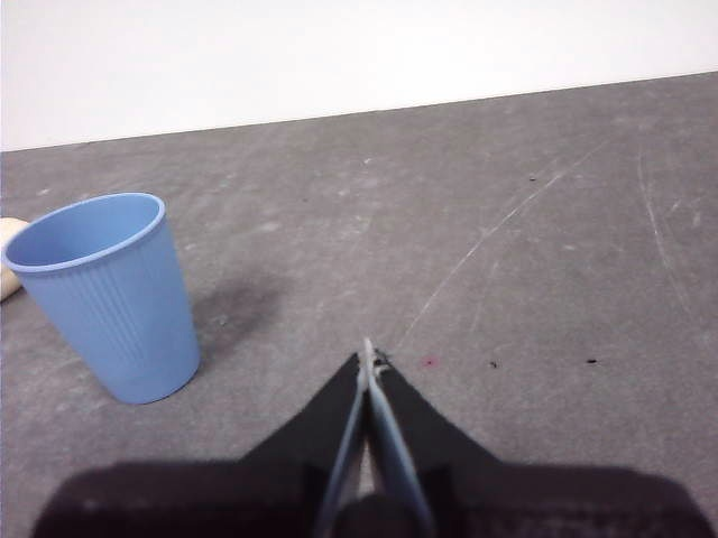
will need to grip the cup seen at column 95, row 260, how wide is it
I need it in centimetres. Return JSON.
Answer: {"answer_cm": 7.2}
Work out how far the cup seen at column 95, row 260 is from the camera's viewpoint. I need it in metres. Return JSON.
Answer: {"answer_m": 0.241}
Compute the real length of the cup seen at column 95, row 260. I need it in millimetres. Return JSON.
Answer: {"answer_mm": 124}
